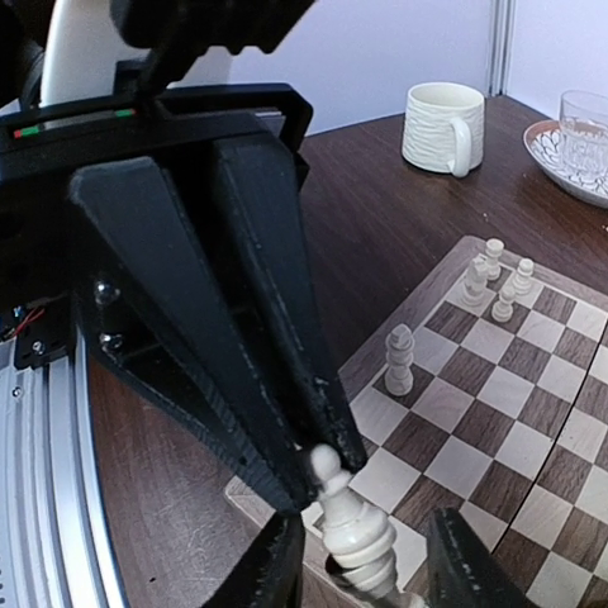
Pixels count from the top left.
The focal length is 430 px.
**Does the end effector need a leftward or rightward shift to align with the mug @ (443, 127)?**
right

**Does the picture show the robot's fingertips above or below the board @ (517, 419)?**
below

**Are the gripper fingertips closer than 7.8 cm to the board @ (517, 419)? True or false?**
false

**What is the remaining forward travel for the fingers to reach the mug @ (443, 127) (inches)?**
16.5 in

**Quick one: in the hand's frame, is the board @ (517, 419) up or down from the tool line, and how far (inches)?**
down 3.1 in

